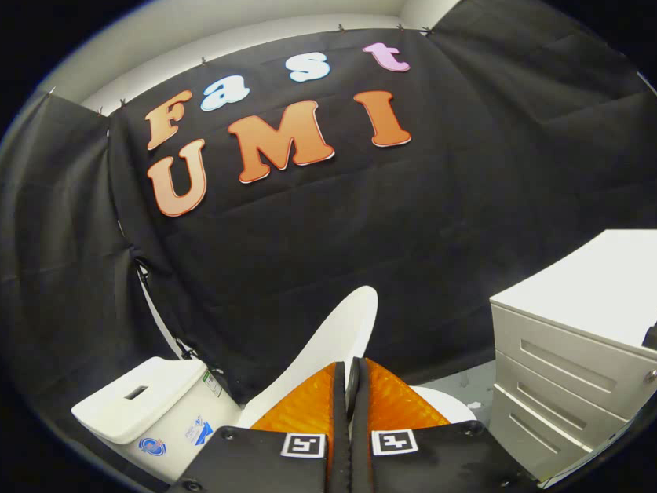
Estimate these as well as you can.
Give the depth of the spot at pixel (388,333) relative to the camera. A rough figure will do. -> 42 in.
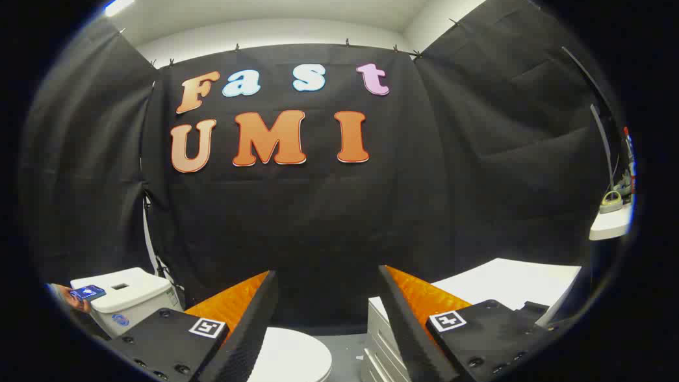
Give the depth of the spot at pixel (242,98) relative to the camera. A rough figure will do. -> 42 in.
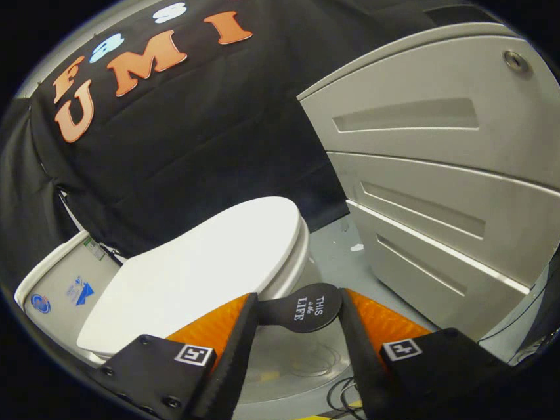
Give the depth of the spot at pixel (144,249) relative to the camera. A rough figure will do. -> 48 in.
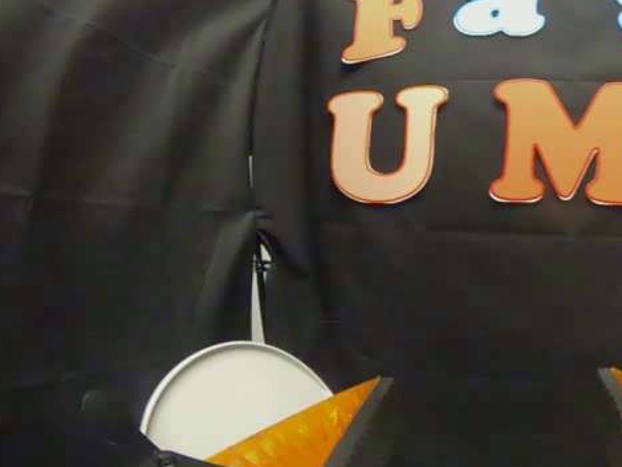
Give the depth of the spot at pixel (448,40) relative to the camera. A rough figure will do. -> 41 in.
